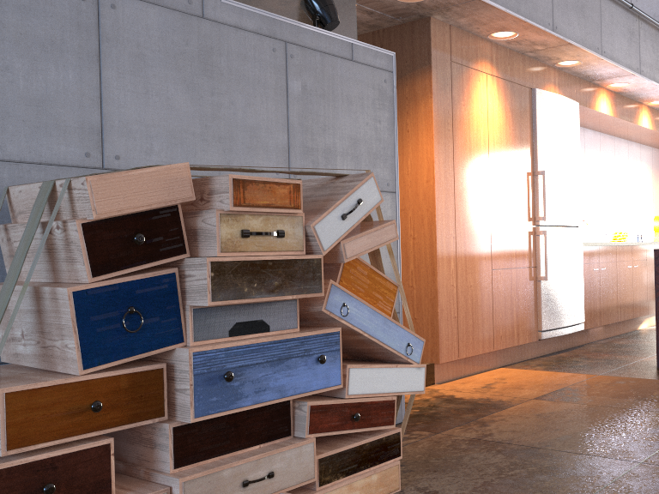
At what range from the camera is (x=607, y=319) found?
7.94m

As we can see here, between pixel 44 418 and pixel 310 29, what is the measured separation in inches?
97.3

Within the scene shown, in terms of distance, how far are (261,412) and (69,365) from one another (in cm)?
70

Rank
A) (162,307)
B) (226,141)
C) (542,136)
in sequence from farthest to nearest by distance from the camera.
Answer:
(542,136)
(226,141)
(162,307)

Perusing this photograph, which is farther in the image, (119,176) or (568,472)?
(568,472)

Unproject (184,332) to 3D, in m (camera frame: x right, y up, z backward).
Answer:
(-0.45, -0.27, -2.43)

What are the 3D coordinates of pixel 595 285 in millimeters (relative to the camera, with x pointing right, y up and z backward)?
(2775, -397, -7718)

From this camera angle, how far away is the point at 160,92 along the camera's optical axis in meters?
3.22

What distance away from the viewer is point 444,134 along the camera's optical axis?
5654mm

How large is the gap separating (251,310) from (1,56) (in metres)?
1.23

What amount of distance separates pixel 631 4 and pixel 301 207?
5.71m

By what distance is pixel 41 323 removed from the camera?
7.45 ft

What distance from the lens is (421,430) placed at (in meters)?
4.13

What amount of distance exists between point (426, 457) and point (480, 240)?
2745 mm

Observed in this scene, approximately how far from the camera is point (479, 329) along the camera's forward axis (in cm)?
596

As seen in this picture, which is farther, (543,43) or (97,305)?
(543,43)

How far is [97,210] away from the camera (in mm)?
2182

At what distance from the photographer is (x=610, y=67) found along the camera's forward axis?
711 cm

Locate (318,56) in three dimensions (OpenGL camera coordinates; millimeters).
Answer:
(-53, 978, -3931)

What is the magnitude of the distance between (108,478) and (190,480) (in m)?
0.24

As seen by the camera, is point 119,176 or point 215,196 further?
point 215,196

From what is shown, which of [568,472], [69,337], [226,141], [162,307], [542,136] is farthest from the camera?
[542,136]

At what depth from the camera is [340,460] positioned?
2.85 metres
